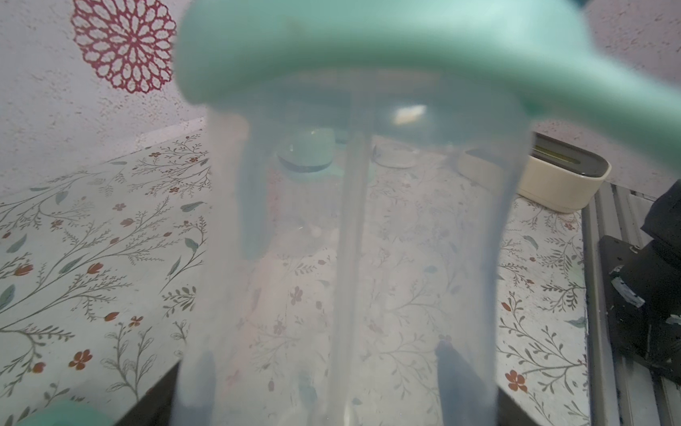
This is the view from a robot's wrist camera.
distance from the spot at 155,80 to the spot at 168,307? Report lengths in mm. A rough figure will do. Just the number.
438
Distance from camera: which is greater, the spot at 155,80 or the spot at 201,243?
spot at 155,80
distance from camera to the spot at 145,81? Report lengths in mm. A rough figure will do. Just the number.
490
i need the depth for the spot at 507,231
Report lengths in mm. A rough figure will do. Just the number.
418
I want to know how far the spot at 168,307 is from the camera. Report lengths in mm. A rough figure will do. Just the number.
284
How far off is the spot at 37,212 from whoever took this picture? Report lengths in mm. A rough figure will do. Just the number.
360
